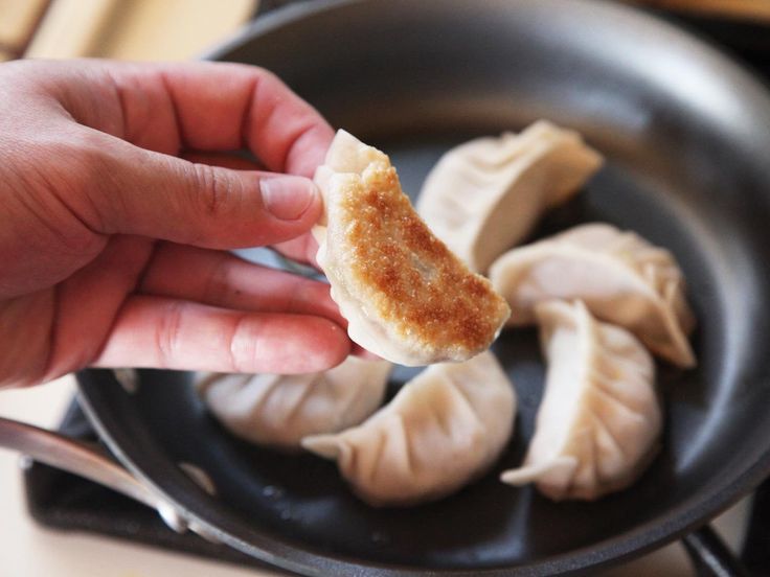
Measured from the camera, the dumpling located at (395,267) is 32.8cm away.
